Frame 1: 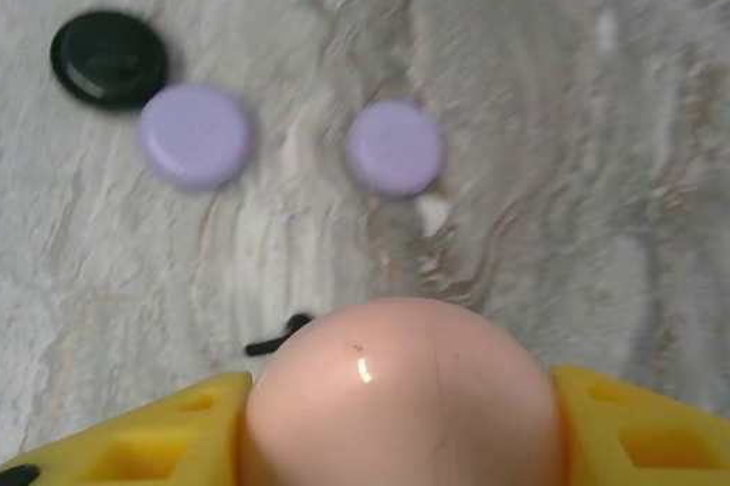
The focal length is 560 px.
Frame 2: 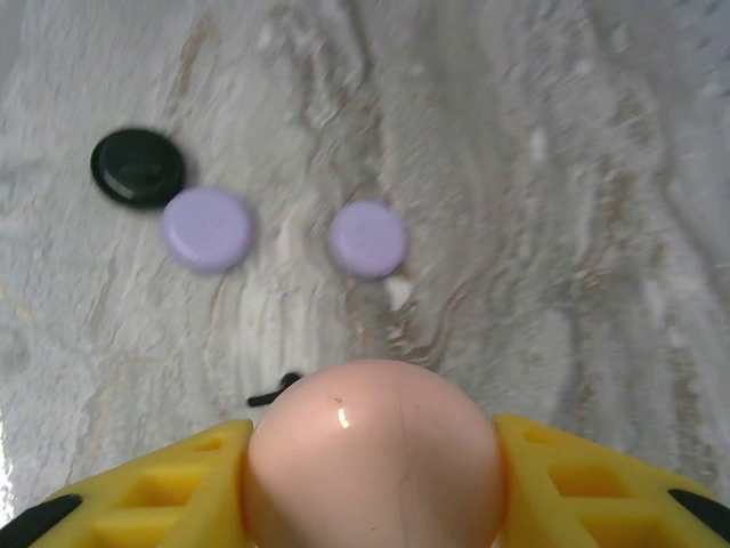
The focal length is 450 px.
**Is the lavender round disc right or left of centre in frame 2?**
Left.

